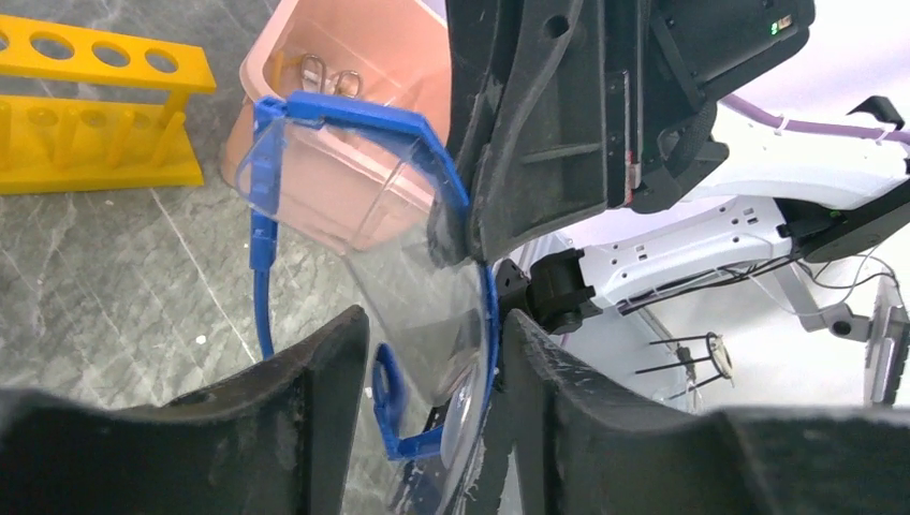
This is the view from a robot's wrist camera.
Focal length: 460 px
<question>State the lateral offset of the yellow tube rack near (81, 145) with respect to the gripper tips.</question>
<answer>28.5 cm to the left</answer>
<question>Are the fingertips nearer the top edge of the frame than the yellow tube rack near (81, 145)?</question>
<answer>no</answer>
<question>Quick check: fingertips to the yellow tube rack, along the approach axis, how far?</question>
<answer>21.0 cm</answer>
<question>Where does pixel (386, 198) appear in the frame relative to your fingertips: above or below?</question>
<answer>above</answer>
